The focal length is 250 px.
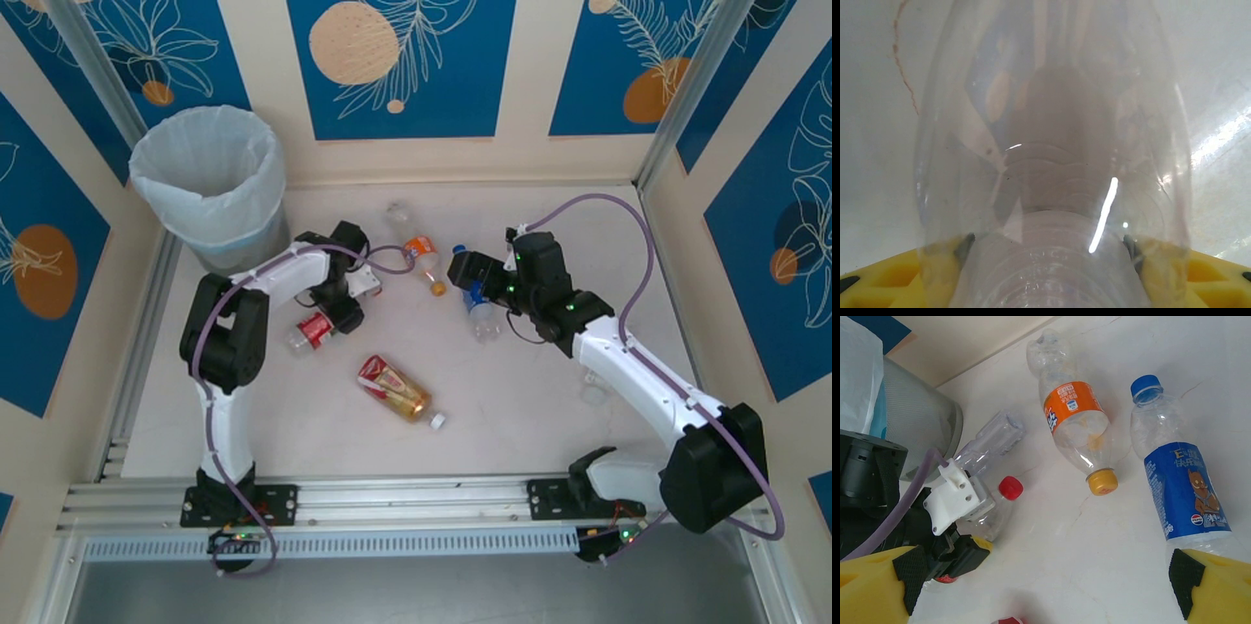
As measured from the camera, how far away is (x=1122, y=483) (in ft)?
0.968

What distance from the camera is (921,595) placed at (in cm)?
46.6

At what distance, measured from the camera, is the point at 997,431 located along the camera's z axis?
15.63 inches

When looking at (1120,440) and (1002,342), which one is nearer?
(1120,440)

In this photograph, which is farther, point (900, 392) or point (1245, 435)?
point (900, 392)

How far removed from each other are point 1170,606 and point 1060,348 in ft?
1.158

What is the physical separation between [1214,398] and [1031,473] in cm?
24.7

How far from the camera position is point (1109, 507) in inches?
11.66

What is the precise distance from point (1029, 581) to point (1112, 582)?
0.117 m

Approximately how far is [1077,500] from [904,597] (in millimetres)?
258

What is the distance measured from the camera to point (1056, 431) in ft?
0.970

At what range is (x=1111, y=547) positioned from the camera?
0.281 metres

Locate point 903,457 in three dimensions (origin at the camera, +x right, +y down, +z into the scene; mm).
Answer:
(-139, -13, 247)

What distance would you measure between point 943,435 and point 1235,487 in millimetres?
480

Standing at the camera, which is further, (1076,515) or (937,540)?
(1076,515)

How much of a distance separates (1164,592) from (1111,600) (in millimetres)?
55

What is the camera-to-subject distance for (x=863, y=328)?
41.8 cm

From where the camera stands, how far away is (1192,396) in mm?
274

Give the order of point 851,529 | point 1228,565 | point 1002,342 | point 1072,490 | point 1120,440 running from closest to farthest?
point 1228,565 → point 851,529 → point 1120,440 → point 1072,490 → point 1002,342

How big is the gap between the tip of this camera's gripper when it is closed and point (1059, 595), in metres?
0.240

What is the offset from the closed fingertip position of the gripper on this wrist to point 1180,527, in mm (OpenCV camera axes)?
(102, 10, 97)

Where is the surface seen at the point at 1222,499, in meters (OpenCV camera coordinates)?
(0.166, 0.027, 0.232)

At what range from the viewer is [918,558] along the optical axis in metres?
0.091

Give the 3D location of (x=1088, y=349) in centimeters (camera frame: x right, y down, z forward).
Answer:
(6.8, -18.6, 38.8)

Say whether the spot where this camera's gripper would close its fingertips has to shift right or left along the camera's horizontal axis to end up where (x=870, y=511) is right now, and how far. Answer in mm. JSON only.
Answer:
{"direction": "left", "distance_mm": 167}

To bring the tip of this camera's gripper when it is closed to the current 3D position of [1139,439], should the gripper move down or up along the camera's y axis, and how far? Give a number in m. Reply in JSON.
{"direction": "up", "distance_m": 0.063}

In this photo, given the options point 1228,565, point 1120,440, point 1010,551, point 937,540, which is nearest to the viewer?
point 1228,565
